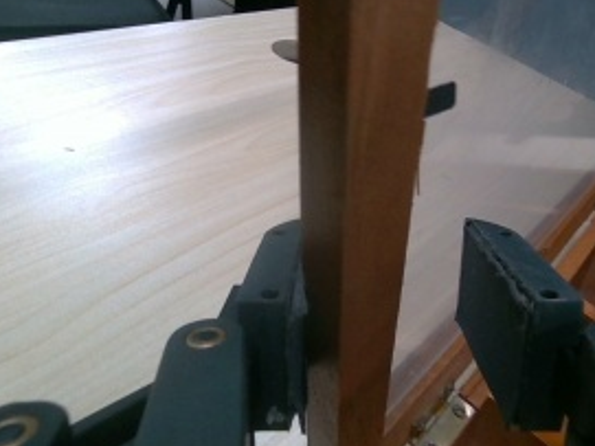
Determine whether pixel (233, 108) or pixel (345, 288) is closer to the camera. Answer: pixel (345, 288)
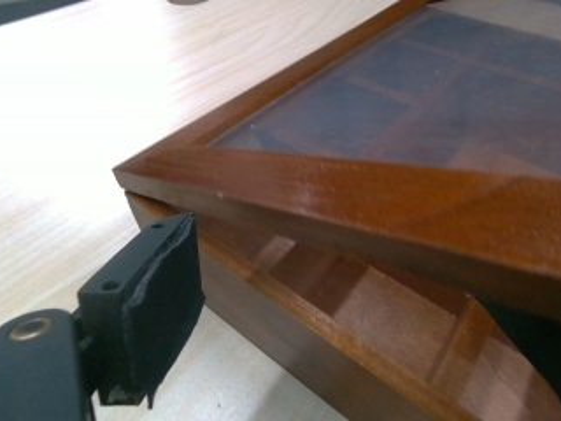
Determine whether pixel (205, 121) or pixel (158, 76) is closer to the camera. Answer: pixel (205, 121)
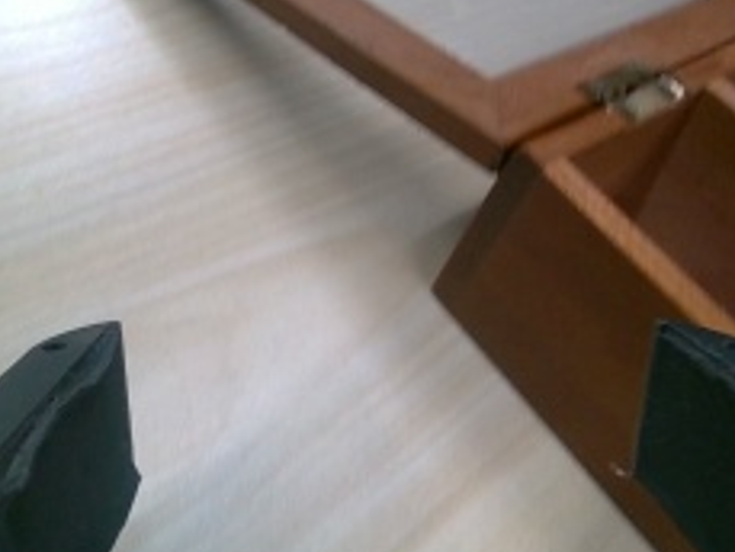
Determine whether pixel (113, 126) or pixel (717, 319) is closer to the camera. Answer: pixel (717, 319)
